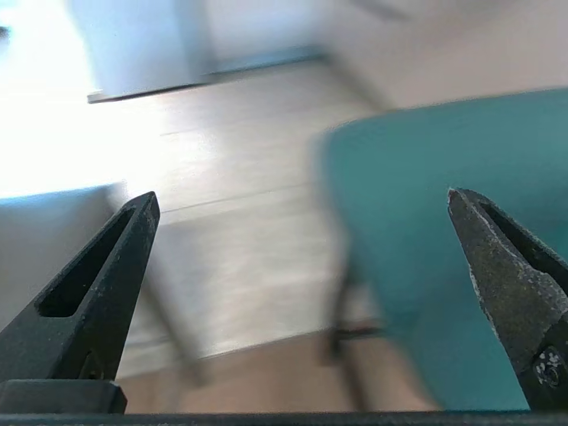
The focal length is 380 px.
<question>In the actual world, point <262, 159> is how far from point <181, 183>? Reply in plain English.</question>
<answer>The Euclidean distance from point <262, 159> to point <181, 183> measures 0.33 m.</answer>
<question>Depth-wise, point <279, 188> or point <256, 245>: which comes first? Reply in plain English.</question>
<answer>Measured from the camera, the closer of point <279, 188> and point <256, 245> is point <256, 245>.</answer>
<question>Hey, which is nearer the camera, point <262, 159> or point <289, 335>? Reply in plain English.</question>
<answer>For point <262, 159> versus point <289, 335>, closer to the camera is point <289, 335>.</answer>
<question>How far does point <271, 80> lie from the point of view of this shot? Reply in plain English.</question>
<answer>Measured from the camera, point <271, 80> is 2.09 m away.</answer>
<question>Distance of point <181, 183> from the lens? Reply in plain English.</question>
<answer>From the viewpoint of this photo, point <181, 183> is 1.44 m away.</answer>
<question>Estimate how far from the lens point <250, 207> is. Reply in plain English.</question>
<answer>The depth of point <250, 207> is 1.31 m.</answer>
